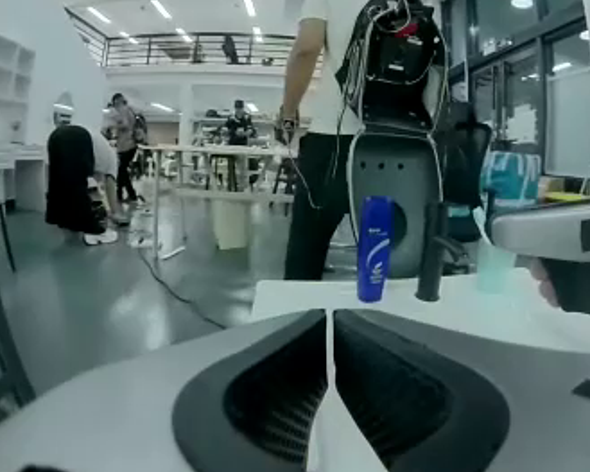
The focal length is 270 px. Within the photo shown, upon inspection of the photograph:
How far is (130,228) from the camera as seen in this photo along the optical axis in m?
2.233

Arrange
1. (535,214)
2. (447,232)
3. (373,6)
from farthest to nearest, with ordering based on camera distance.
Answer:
(373,6), (447,232), (535,214)

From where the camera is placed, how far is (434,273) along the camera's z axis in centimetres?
42.6

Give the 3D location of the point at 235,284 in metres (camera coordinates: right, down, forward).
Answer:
(-0.316, 0.263, 1.473)

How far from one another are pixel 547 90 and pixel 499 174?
180.2cm

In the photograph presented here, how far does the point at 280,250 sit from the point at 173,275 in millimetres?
768

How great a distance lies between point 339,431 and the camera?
0.237m

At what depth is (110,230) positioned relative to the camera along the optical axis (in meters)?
2.143

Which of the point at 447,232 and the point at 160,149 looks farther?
the point at 160,149

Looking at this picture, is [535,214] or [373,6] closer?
[535,214]

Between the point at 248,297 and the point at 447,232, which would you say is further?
the point at 248,297

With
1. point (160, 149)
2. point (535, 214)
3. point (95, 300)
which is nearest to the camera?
point (535, 214)

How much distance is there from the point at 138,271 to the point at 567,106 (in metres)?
4.226

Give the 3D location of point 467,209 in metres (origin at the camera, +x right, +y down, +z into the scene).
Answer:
(0.913, -0.116, 1.272)

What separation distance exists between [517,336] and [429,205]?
250 mm

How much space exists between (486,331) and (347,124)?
0.648 metres

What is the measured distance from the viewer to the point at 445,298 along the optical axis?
0.439 m

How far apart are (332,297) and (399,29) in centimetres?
68.9

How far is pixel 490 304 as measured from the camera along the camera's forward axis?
0.413m

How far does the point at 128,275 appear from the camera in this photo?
147.7cm

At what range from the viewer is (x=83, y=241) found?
1.870 meters

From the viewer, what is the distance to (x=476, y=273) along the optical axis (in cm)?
50.0

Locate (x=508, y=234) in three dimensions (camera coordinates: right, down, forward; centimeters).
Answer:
(13.1, 0.4, 13.9)
